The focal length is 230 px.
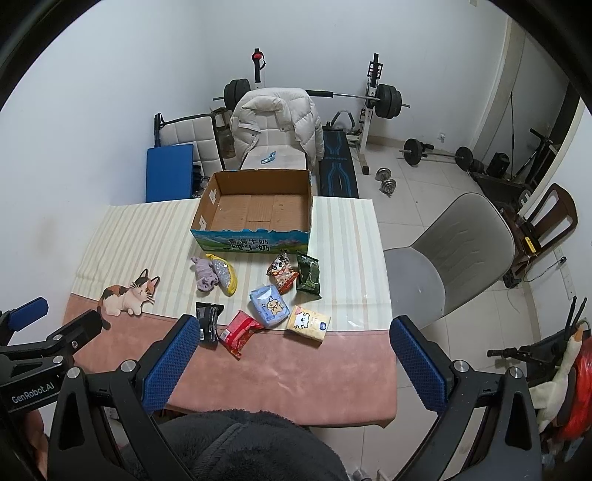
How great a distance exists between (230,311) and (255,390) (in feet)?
0.70

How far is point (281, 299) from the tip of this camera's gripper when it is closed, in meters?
0.44

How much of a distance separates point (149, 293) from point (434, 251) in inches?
43.72

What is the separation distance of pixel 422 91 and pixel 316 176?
4.648 feet

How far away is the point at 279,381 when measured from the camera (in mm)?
469

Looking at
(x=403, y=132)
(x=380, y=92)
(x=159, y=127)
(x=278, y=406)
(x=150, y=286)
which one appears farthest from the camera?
(x=403, y=132)

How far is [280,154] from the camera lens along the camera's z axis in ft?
4.51

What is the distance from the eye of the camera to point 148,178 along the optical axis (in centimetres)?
103.7

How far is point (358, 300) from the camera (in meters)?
0.58

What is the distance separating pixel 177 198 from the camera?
1.09m

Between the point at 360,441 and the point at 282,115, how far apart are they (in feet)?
6.30

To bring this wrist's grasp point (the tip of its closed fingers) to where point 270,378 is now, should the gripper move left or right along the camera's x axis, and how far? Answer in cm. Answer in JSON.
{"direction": "left", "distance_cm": 6.0}

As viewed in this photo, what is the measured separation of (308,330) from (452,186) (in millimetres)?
2193

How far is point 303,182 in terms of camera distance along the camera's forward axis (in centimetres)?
73.2

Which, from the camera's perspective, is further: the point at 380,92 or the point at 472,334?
the point at 380,92

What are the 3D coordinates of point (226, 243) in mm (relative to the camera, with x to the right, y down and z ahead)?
(-189, -19, 607)

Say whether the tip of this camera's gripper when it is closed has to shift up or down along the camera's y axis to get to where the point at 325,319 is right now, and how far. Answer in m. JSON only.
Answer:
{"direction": "down", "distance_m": 0.128}

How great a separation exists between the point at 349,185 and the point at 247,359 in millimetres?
1445

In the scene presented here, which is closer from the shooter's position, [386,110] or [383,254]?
[383,254]

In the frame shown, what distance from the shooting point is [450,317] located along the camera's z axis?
1183mm

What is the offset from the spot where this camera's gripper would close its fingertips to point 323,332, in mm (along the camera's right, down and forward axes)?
(62, 154, 379)

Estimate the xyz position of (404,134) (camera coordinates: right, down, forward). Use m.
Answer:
(1.146, -1.225, 2.005)

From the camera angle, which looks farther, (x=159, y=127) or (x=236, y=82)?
(x=236, y=82)

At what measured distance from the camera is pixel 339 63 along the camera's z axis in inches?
57.33

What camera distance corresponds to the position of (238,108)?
1.20 meters

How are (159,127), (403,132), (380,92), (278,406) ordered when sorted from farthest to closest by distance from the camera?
(403,132)
(380,92)
(159,127)
(278,406)

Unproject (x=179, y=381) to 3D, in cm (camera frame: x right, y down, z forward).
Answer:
(-29.3, 33.0, 45.4)
